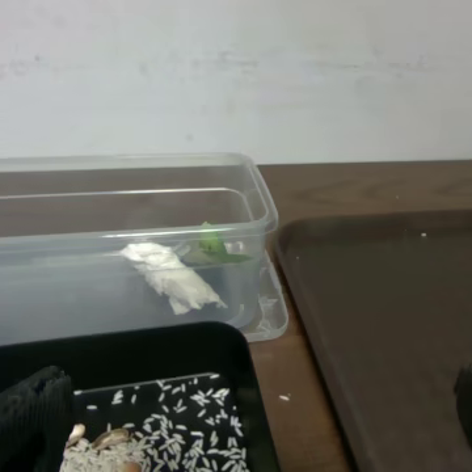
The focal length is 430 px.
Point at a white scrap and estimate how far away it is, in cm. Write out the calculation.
Position in the image: (173, 279)
Edge pixels: (158, 293), (186, 267)
Span in the image = √((186 - 158)² + (293 - 267)²) = 38 px
Physical span ≈ 2.7 cm
Depth = focal length × physical span / span in the image = 430 × 2.7 / 38 = 30.6 cm
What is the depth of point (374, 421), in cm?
27.0
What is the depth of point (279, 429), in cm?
26.4
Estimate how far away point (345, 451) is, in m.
0.254
